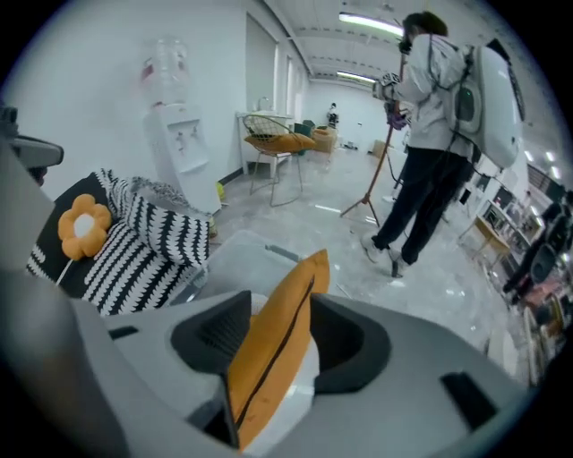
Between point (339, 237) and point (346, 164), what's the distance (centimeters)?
About 247.9 cm

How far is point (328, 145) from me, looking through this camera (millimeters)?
About 3182 mm

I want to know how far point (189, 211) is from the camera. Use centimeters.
About 44.0 cm

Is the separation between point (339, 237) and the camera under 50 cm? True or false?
False

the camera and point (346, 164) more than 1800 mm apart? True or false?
True

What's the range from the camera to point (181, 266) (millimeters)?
About 412 mm

